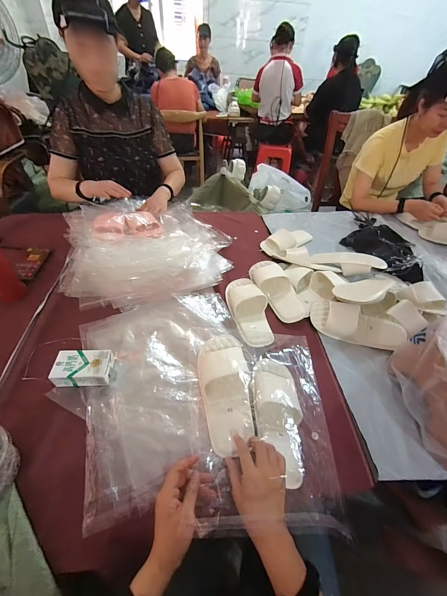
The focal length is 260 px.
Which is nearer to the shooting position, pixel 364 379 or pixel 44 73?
pixel 364 379

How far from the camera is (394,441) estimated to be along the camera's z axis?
0.503m

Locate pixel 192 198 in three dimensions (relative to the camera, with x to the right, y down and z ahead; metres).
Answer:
(-0.171, -0.540, 1.398)

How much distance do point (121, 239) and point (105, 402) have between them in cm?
43.6

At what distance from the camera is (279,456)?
41.7 centimetres

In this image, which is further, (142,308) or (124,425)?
(142,308)

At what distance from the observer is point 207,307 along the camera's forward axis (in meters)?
0.676

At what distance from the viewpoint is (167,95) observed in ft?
5.834

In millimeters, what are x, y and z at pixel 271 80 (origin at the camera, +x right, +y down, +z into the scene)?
(342, -1554, 1832)

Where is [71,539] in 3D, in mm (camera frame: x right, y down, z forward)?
(-220, 349, 371)

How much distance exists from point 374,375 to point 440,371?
15.3 cm

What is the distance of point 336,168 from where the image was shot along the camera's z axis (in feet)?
4.556

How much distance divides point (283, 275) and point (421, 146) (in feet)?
2.908

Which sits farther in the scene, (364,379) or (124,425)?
(364,379)

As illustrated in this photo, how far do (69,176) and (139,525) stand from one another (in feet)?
3.585

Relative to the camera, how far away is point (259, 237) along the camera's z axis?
95.0 cm

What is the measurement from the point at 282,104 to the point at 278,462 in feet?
7.413

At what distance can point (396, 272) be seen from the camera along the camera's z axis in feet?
2.548

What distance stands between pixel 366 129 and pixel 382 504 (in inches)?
63.23

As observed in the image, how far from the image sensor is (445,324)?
1.464 ft

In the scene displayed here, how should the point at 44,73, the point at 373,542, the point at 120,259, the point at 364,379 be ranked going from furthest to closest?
the point at 44,73 > the point at 373,542 > the point at 120,259 > the point at 364,379

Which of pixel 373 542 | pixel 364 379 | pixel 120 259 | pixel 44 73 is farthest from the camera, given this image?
pixel 44 73

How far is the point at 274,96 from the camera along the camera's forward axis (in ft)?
6.178
